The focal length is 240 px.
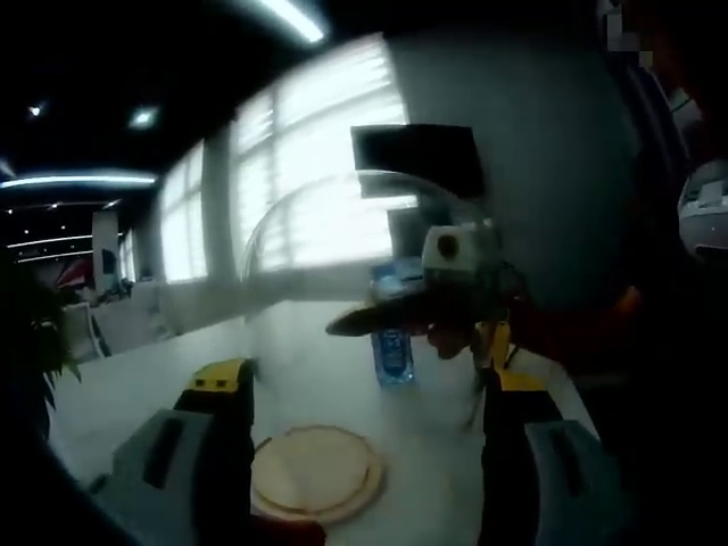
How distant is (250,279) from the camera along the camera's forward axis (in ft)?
6.55

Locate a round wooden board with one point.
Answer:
(316, 472)

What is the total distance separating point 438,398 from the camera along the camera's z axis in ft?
1.05

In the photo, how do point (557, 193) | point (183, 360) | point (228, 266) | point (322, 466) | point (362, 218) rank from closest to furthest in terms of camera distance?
point (322, 466) → point (183, 360) → point (557, 193) → point (362, 218) → point (228, 266)

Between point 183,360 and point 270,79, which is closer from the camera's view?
point 183,360

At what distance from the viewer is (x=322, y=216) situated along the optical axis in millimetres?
1675

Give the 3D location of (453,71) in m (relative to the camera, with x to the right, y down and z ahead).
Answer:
(0.564, -1.293, 1.156)

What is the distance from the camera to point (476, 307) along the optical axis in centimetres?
23.4

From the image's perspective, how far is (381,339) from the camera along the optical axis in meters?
0.38

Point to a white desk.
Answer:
(149, 375)

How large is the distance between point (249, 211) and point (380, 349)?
2024mm

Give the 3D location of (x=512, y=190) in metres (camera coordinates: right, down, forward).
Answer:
(0.789, -0.402, 1.114)

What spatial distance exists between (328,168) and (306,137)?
1.263ft

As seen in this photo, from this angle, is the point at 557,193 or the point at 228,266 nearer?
the point at 557,193

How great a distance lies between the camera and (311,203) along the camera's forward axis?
67.03 inches

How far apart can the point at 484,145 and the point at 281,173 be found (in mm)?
1531

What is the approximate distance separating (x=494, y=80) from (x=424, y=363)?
5.404 feet

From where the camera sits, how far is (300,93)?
5.518 ft

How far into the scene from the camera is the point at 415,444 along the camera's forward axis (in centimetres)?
22.9

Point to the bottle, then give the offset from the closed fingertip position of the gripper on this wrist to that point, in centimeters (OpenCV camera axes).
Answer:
(393, 347), offset (4.1, 8.7, 25.0)
